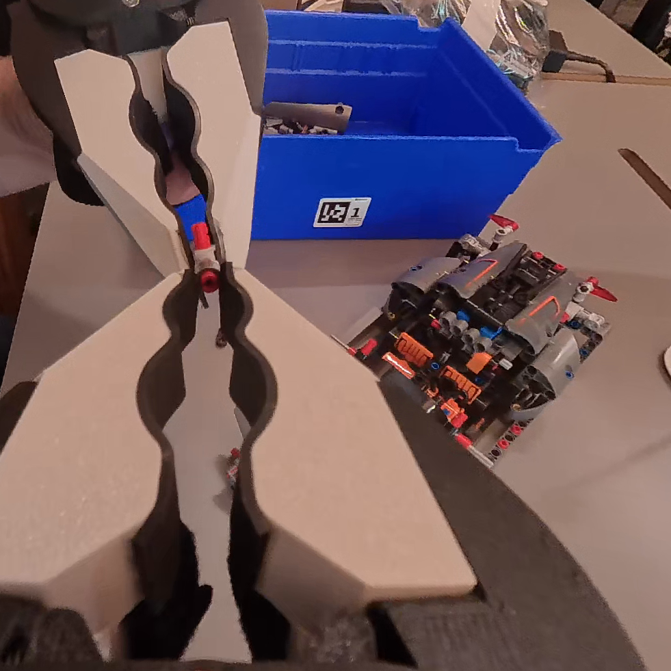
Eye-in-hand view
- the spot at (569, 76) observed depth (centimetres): 78.2
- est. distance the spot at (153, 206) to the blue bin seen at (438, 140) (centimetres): 28.6
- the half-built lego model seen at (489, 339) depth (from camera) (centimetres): 35.2
